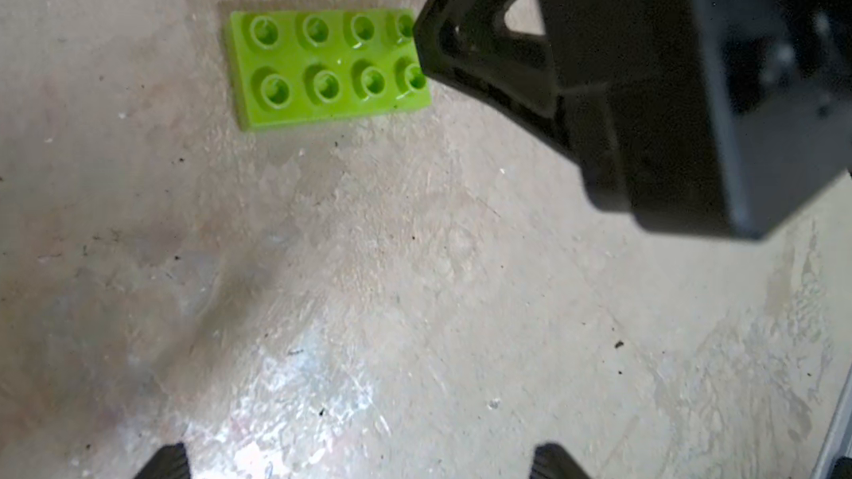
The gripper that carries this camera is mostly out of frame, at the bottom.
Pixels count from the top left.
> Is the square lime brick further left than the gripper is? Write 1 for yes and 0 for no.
1
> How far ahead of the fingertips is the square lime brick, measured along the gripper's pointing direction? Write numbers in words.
Ten centimetres.
